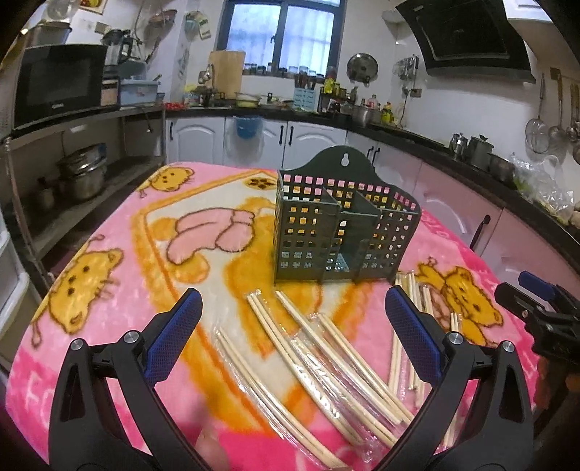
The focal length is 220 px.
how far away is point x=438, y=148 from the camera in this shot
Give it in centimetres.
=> Looks like 98.0 centimetres.
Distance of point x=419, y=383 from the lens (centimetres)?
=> That's 15.3 centimetres.
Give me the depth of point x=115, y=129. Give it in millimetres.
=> Point x=115, y=129 sits about 1074 millimetres away.
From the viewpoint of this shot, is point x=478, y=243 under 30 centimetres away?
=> no
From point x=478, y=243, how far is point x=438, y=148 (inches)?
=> Somewhere around 31.8 inches.
